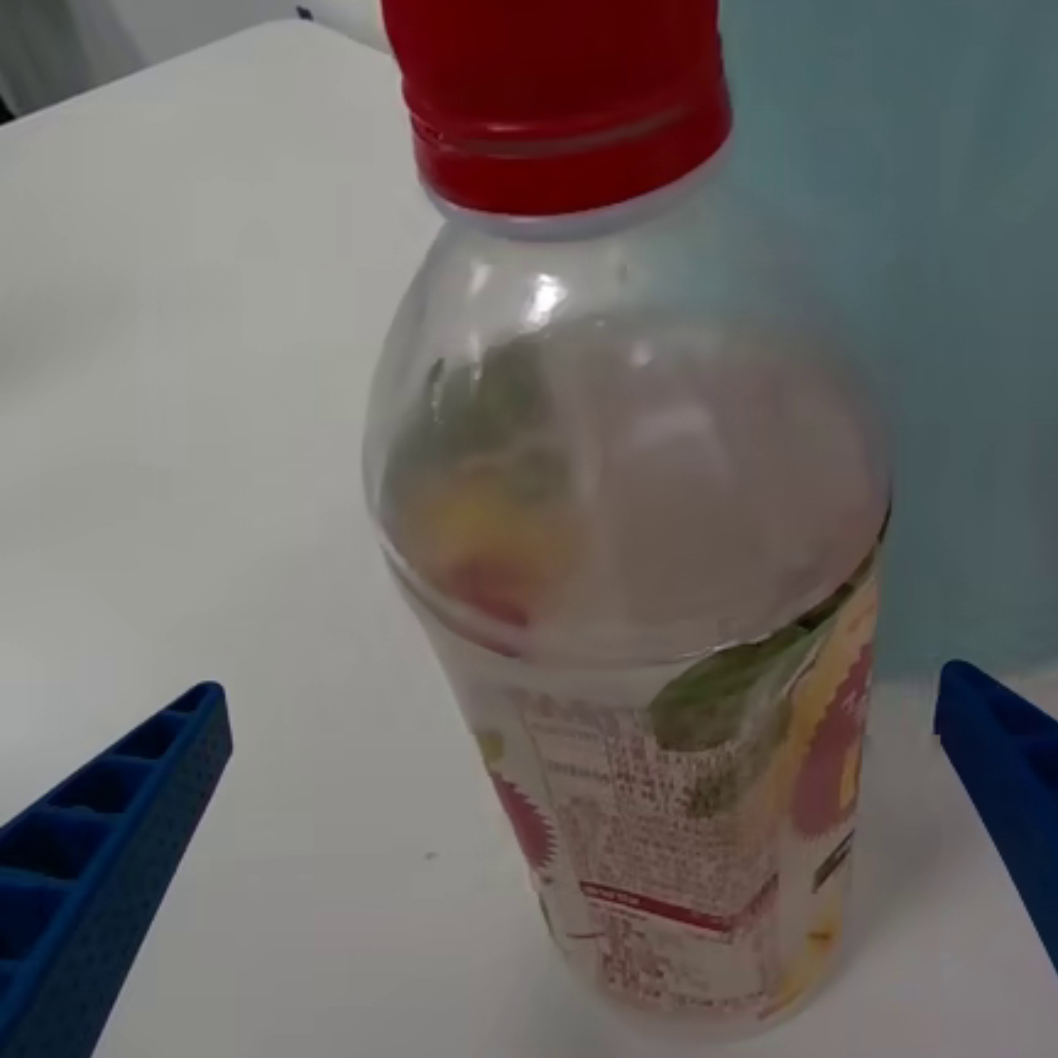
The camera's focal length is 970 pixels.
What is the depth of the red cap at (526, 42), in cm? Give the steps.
Real size ≈ 2.8 cm
Edges: (400, 62), (715, 14)
Size in pixels = √((715 - 400)² + (62 - 14)²) = 319 px
Depth = focal length · real size / size in pixels = 970 · 2.8 / 319 = 8.5 cm
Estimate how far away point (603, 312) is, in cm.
9.5
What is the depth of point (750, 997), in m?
0.182
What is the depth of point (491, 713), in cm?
12.3
